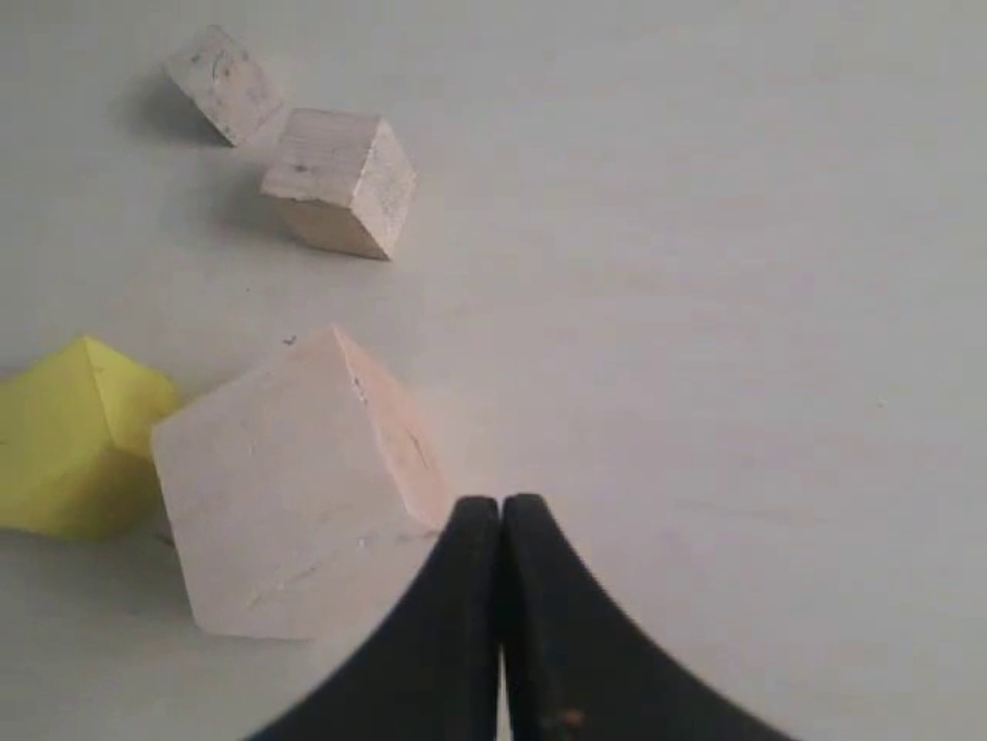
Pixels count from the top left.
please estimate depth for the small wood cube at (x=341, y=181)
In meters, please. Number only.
0.341
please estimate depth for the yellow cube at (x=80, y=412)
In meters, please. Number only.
0.321
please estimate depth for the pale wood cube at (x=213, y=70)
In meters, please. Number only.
0.414
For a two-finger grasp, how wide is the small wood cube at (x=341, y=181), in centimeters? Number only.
6.6
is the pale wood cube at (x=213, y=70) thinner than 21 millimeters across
no
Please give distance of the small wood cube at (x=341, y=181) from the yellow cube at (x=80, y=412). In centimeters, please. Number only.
14.7
